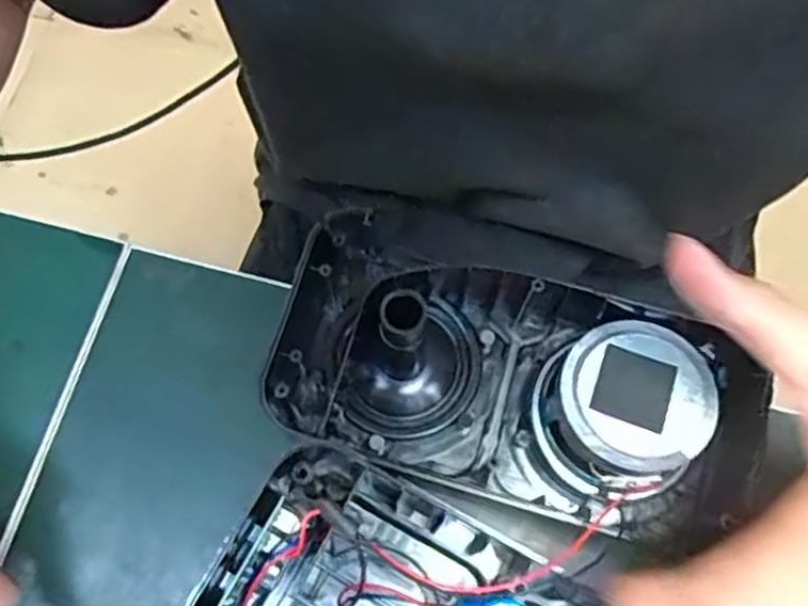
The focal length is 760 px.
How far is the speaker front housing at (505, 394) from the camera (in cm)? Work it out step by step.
Endpoints: (244, 267), (766, 444)
Real size: about 22.4 cm
Size in pixels = sqrt((766 - 244)^2 + (444 - 267)^2) = 551 px
Depth = focal length * real size / size in pixels = 760 * 22.4 / 551 = 30.9 cm
